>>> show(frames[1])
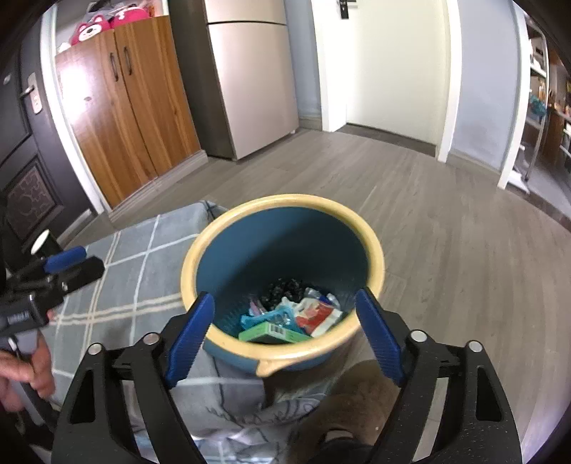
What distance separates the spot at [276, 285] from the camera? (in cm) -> It's roughly 42.9 cm from the lens.
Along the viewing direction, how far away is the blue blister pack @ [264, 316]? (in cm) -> That's 37.5 cm.
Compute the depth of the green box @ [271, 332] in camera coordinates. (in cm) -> Depth: 26.4 cm.
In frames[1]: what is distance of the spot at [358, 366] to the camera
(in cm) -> The depth is 31.8 cm.
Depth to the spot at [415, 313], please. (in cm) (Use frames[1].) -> Approximately 43.5 cm.
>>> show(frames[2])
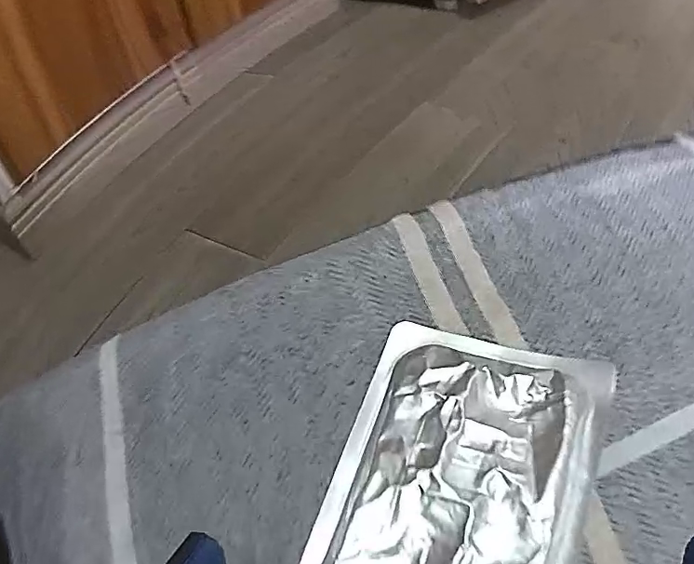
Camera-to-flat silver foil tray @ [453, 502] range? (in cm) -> Close to 13.2 cm.
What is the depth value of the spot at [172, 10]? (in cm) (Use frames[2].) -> About 67.0 cm.
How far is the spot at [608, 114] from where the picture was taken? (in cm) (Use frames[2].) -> I'd say 62.3 cm.
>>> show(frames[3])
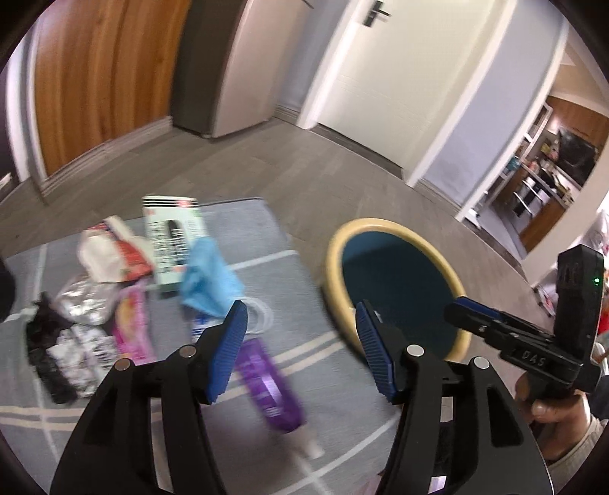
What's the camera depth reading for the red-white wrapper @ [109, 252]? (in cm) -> It's 17.2 cm away.
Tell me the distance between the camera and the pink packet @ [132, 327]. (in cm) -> 16.1 cm or so.
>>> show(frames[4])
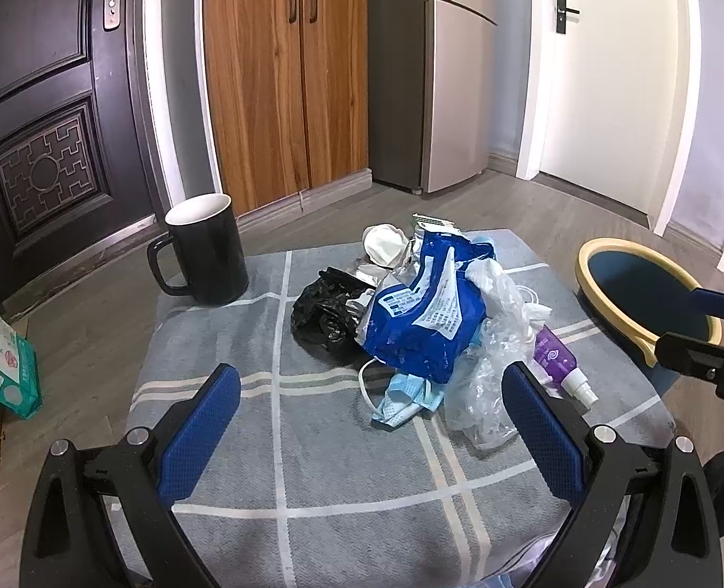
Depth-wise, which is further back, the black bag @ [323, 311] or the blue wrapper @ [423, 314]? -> The black bag is the more distant one.
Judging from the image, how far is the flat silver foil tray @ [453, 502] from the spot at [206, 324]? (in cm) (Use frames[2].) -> Somewhere around 10.4 cm.
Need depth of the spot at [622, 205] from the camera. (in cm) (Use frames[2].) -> Close to 19.4 cm.
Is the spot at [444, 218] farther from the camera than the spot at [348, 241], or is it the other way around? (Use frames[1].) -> Farther: the spot at [444, 218]
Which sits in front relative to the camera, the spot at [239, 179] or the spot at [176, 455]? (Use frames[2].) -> Pretty sure it's the spot at [176, 455].
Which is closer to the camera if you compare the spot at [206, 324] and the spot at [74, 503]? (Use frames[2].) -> Looks like the spot at [74, 503].
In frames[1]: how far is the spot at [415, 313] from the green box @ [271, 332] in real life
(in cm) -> Somewhere around 37.4 cm.
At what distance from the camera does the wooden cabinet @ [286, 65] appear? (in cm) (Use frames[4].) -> The camera is 73.4 cm from the wooden cabinet @ [286, 65].
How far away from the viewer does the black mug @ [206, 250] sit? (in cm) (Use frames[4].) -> 32.3 cm, roughly.
